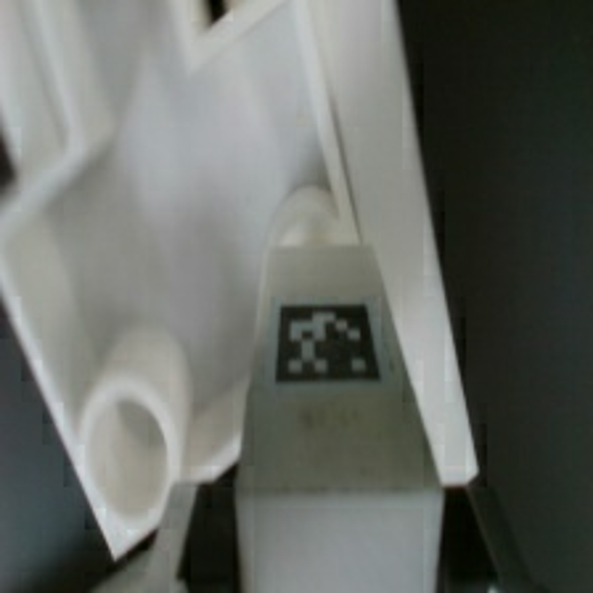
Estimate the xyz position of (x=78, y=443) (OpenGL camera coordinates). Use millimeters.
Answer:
(-77, -29, -145)

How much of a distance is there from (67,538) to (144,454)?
45mm

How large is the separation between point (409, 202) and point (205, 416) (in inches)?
3.66

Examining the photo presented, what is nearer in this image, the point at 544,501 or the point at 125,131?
the point at 125,131

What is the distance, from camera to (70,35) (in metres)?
0.13

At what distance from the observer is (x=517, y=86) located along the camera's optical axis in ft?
0.51

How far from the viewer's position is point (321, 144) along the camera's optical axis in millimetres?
152

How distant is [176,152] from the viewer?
0.489 ft

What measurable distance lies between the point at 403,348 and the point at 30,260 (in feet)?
0.43

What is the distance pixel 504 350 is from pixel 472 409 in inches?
0.74

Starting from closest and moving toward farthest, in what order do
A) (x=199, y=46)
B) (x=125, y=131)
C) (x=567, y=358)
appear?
(x=199, y=46) < (x=125, y=131) < (x=567, y=358)

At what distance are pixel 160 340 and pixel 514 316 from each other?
0.14 metres

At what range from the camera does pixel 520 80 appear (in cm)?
15.3

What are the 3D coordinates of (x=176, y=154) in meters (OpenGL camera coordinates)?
(-0.044, 0.027, -0.149)

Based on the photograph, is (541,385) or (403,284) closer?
(403,284)

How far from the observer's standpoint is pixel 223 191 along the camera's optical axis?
0.15 metres

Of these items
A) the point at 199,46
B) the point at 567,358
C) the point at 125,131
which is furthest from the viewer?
the point at 567,358

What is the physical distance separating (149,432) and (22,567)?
0.227ft

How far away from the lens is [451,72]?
151 mm

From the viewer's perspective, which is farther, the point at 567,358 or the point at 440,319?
the point at 567,358

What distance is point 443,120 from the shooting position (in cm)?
15.4

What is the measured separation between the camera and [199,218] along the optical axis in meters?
0.15

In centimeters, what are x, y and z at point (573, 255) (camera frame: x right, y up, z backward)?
(10.9, 0.8, -16.8)
